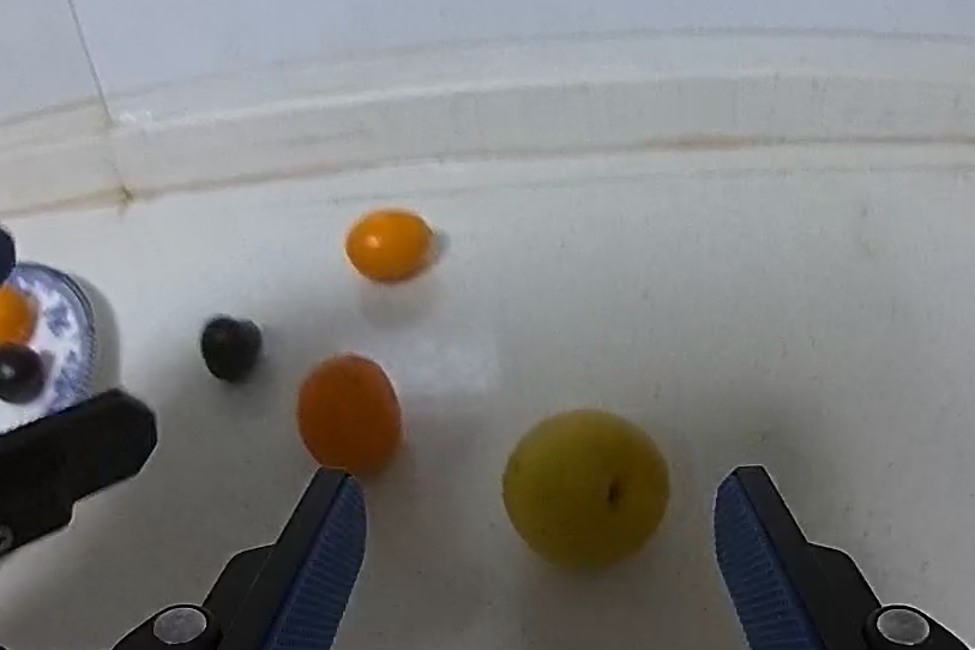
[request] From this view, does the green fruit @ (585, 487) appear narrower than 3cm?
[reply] no
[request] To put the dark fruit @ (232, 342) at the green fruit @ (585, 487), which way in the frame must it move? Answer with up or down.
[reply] down
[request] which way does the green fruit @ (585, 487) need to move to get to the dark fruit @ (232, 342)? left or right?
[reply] left
